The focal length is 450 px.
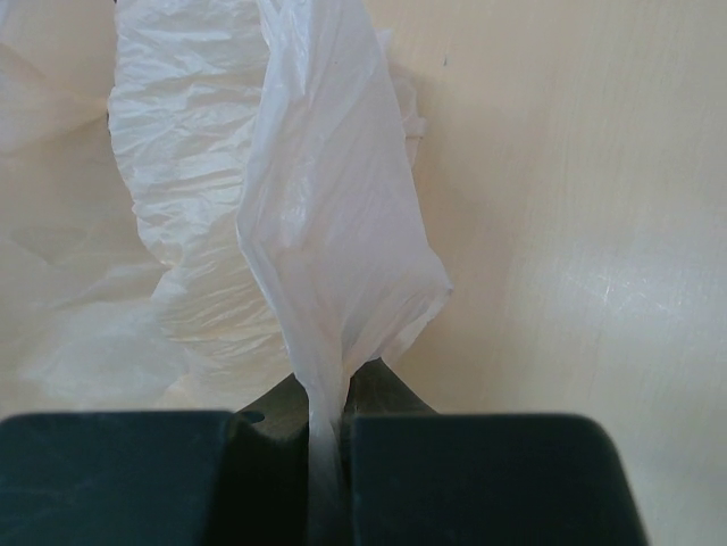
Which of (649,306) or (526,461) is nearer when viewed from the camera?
(526,461)

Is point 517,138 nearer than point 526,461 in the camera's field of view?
No

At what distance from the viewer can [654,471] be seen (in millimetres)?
198

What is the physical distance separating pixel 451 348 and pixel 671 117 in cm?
15.5

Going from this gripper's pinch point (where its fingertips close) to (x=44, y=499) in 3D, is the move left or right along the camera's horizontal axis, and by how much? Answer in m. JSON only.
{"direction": "left", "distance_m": 0.017}

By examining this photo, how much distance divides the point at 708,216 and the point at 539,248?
75mm

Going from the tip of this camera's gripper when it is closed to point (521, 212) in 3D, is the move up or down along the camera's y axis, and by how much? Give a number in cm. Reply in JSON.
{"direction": "up", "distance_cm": 5.2}

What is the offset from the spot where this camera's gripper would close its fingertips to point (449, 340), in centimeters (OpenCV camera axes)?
(4.9, 1.4, 8.5)

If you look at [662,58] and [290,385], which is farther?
[662,58]

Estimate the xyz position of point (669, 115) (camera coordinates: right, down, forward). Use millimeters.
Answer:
(148, -78, 215)

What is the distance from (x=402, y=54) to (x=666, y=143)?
0.15 metres

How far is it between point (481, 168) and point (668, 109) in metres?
0.09

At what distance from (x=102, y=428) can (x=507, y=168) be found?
0.769ft

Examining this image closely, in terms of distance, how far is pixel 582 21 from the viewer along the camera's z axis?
0.770ft

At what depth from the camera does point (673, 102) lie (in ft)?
0.71

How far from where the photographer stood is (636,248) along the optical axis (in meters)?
0.21

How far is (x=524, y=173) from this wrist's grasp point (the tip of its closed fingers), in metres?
0.14

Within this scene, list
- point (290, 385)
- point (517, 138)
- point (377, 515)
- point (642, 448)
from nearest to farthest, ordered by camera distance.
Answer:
point (377, 515)
point (290, 385)
point (642, 448)
point (517, 138)

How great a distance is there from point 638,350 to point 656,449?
0.144ft

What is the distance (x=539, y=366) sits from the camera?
219mm

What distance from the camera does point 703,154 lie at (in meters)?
0.21

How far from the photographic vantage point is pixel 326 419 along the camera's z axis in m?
0.08

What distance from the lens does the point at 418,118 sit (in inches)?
9.95

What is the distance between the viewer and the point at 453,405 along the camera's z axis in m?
0.23

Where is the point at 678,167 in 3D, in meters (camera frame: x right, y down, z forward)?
(0.149, -0.052, 0.211)

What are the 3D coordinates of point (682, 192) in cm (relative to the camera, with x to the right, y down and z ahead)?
(14.9, -3.9, 20.9)

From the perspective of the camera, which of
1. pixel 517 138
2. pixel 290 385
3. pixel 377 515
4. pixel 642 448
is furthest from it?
pixel 517 138
